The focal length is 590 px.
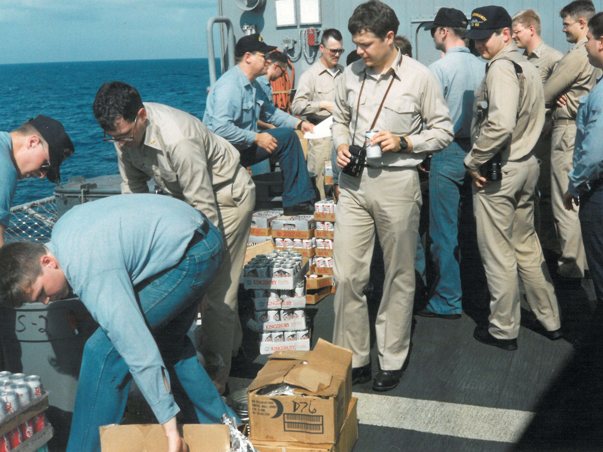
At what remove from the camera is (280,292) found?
450cm

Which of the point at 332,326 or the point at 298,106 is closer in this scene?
the point at 332,326

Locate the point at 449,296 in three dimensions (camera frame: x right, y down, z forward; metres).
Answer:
(1.20, 0.57, 4.81)

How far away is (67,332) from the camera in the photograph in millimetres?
3240

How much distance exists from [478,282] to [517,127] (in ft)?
6.67

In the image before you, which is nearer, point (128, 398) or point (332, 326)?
point (128, 398)

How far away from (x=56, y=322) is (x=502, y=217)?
9.62ft

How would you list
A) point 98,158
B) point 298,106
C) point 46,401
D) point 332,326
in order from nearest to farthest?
point 46,401
point 332,326
point 298,106
point 98,158

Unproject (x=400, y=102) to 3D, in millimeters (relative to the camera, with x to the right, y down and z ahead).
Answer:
(585, -732, 3515)

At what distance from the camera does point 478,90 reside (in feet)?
13.9

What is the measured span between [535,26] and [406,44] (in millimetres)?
1413

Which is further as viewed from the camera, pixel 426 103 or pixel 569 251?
pixel 569 251

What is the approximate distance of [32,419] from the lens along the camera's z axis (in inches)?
107

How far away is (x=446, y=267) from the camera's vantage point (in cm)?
472

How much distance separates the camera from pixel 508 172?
4.05 m

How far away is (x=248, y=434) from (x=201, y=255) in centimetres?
100

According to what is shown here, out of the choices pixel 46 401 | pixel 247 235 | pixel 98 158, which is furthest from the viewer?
pixel 98 158

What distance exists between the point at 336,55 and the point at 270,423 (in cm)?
540

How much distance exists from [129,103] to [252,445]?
1.77 meters

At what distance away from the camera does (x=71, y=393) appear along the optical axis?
132 inches

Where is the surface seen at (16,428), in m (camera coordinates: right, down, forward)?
(-1.26, 0.89, 2.62)

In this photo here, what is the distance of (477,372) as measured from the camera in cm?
396

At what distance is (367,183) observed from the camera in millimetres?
3622
